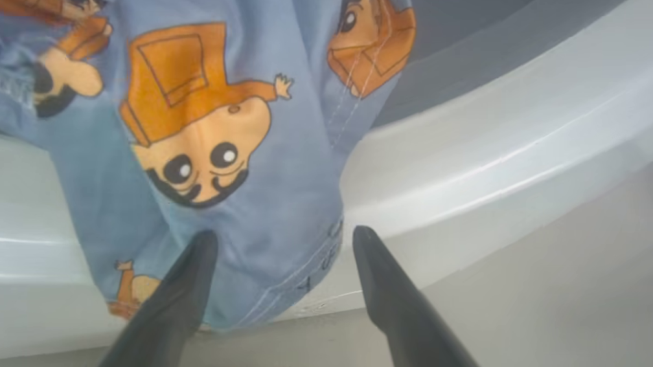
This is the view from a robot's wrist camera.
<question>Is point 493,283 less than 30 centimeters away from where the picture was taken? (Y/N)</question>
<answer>N</answer>
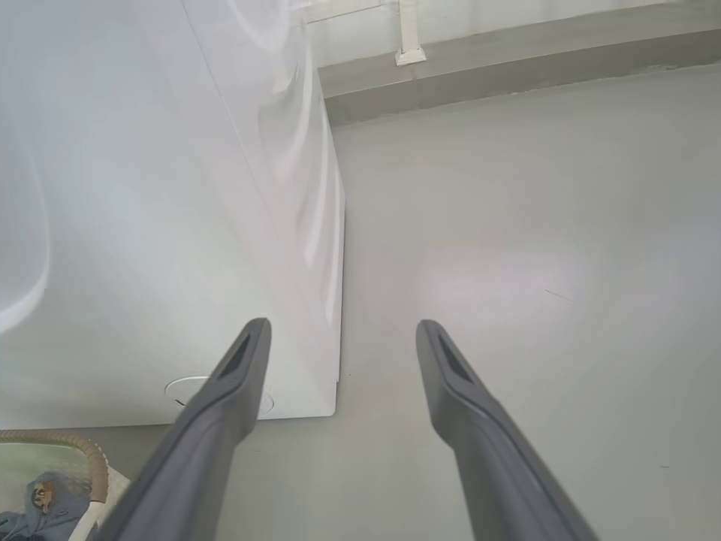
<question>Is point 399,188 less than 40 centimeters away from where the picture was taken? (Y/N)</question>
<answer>N</answer>
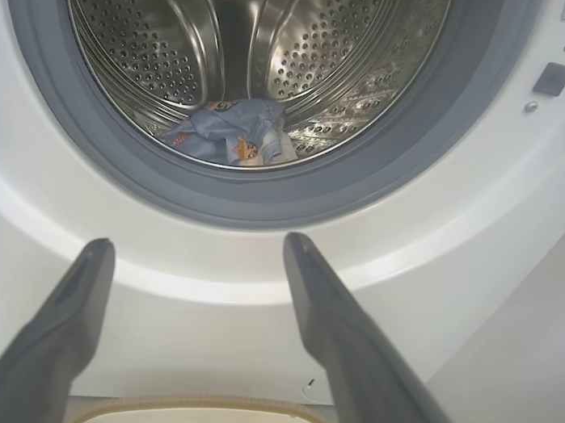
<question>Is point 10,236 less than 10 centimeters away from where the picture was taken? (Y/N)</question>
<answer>N</answer>
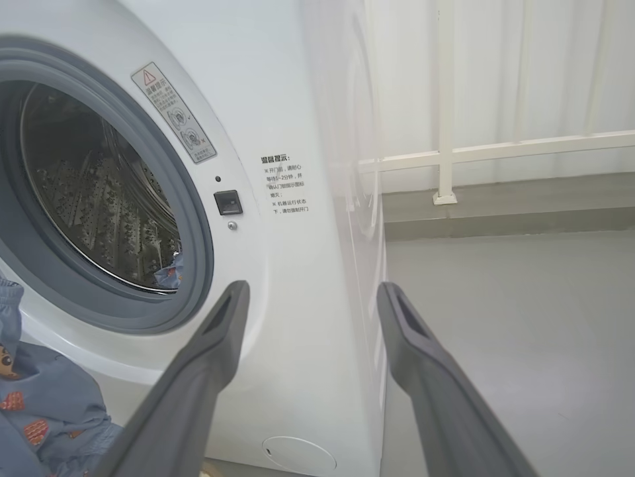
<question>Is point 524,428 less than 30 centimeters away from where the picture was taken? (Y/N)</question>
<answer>N</answer>
